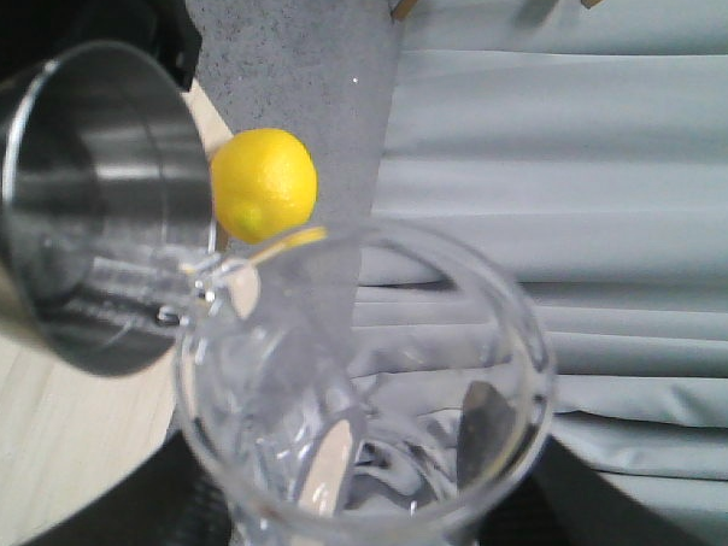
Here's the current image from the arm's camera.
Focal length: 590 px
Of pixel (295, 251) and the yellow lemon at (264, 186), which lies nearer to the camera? Pixel (295, 251).
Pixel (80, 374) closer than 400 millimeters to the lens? Yep.
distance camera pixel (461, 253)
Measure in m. 0.192 meters.
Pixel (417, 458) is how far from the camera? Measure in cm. 12.4 centimeters.
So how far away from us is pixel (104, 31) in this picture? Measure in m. 0.115 meters.
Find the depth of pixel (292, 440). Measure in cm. 11.8 centimeters.
